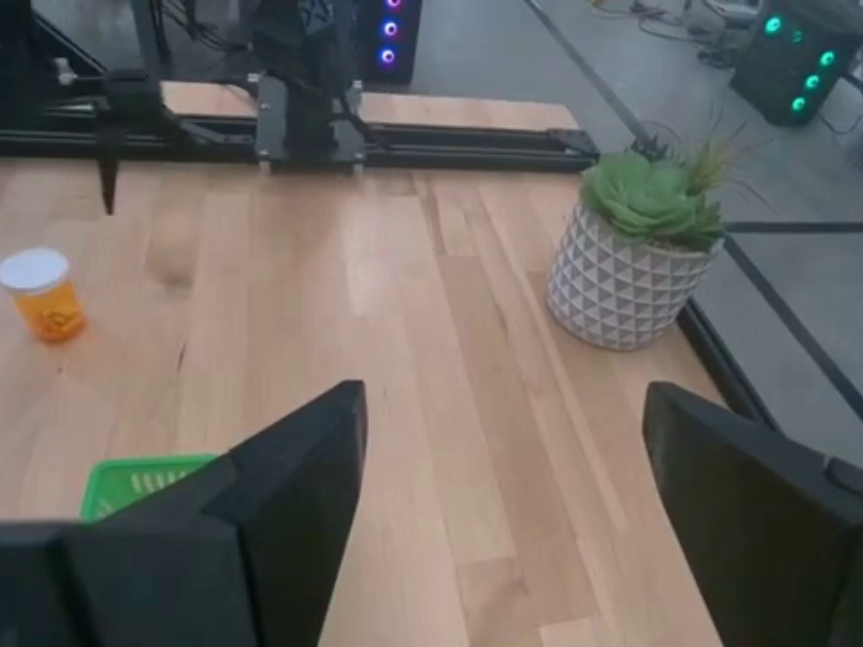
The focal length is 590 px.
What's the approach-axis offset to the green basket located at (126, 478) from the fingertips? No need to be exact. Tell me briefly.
Approx. 8 inches.
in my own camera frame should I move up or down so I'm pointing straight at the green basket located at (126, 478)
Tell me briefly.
Down.
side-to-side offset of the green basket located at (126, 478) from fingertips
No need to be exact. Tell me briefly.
Approximately 8 inches to the left.
